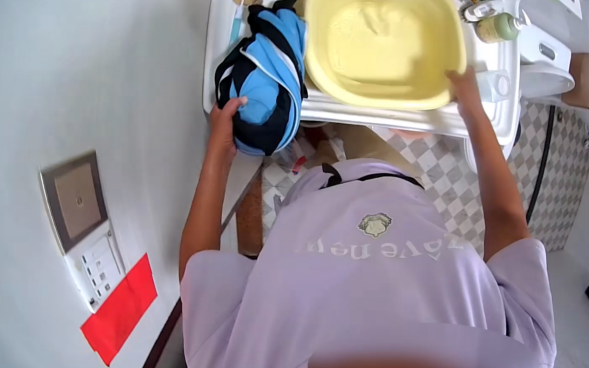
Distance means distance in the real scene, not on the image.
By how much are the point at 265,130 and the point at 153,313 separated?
366mm

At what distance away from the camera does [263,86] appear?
433 millimetres

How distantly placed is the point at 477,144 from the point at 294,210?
1.131 ft

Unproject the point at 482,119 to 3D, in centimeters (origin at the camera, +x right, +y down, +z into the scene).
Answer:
(33.8, -11.3, 36.7)

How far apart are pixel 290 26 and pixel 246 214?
49.97 inches

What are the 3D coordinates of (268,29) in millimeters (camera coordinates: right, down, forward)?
(-52, -290, 424)

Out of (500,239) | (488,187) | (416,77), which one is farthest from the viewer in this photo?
(416,77)

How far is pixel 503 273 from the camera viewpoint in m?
0.217

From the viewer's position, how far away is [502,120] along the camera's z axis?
20.08 inches

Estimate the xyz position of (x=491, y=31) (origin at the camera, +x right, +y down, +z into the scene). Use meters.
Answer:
(0.468, -0.361, 0.403)

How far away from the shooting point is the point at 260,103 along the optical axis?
1.417ft

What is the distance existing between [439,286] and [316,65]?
17.45 inches

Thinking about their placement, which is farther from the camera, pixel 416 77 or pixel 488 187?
pixel 416 77

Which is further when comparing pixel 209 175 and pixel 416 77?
pixel 416 77

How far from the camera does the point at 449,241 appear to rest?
8.77 inches

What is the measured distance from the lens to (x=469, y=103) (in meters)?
0.384

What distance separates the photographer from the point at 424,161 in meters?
1.401

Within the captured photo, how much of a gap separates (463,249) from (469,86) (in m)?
0.360

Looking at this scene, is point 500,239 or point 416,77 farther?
point 416,77

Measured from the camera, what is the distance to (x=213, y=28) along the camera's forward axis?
485 millimetres

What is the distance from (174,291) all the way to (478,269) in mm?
465

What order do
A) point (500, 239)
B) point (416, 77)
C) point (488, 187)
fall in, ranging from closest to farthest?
point (500, 239) < point (488, 187) < point (416, 77)

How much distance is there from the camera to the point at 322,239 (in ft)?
0.906
